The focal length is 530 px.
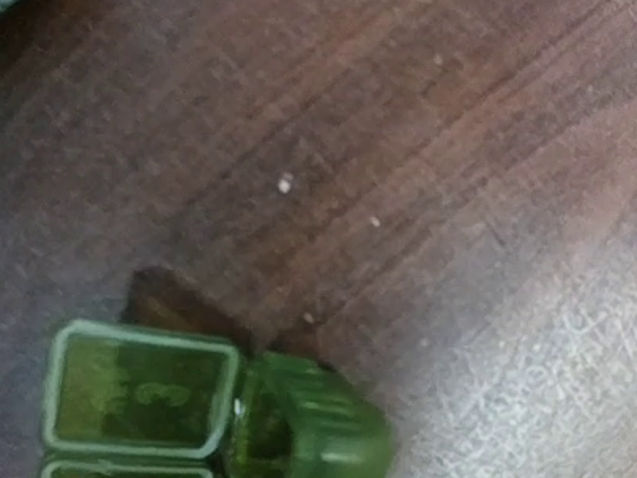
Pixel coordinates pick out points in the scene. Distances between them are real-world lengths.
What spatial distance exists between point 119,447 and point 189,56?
8.9cm

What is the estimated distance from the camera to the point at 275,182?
11.0 cm

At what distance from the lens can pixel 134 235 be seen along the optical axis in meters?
0.111

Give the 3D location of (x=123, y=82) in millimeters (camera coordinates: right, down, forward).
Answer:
(-43, -35, 109)

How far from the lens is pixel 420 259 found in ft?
0.364

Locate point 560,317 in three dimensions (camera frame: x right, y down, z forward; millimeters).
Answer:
(55, 17, 111)

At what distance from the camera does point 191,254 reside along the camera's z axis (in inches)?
4.37

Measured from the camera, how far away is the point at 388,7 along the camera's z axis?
109 millimetres

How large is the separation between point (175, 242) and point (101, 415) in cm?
4.4

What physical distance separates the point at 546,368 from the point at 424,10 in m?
0.085

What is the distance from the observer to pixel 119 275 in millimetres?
111

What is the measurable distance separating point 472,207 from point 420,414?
4.7 centimetres

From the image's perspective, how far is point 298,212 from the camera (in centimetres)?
11.1

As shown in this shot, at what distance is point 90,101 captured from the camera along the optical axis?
0.360 feet

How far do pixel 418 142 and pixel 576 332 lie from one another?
5.6cm

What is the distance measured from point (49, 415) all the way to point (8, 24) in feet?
0.315

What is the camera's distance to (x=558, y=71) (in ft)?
0.358

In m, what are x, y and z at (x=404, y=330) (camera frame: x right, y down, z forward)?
(0.018, 0.019, 0.111)
